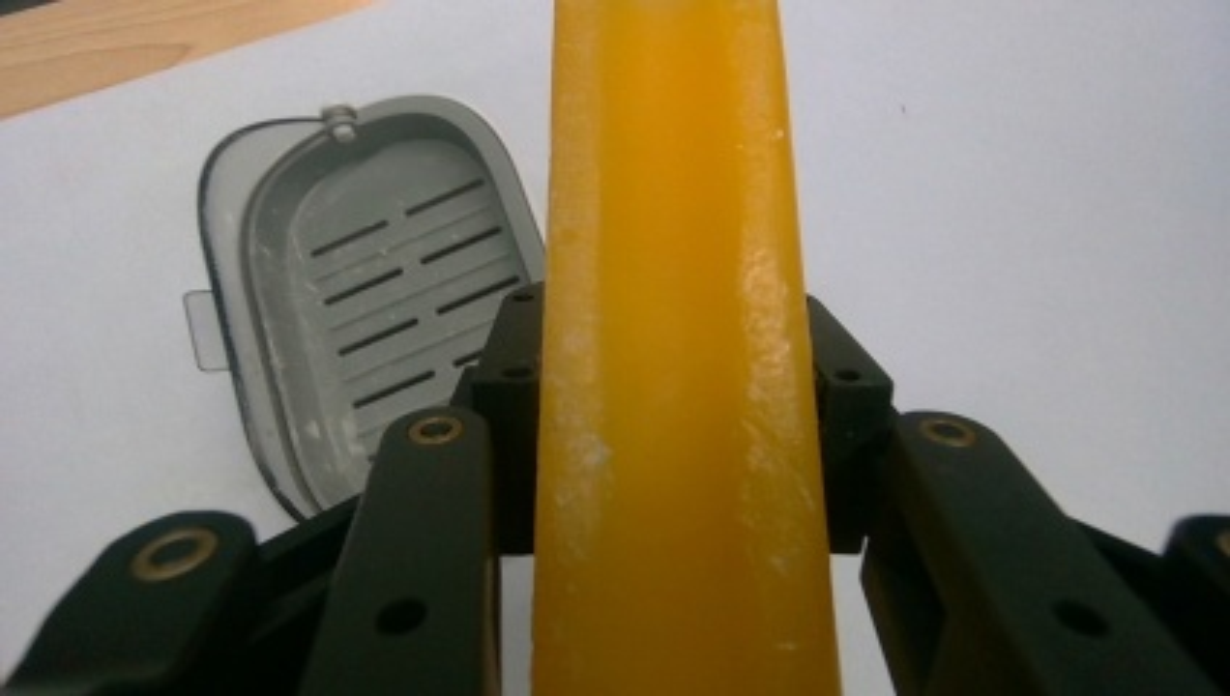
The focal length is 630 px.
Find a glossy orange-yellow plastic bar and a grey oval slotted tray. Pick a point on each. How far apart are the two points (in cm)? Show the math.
Glossy orange-yellow plastic bar: at (680, 584), depth ≈ 6.8 cm
Grey oval slotted tray: at (381, 247), depth ≈ 18.5 cm
Difference across the image ≈ 9.4 cm
Depth difference = 18.5 − 6.8 = 11.7 cm
Total distance = √(difference across the image² + depth difference²) = √(9.4² + 11.7²) = 15.0 cm
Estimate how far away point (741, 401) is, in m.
0.074
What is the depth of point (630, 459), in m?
0.072
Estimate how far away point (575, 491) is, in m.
0.071
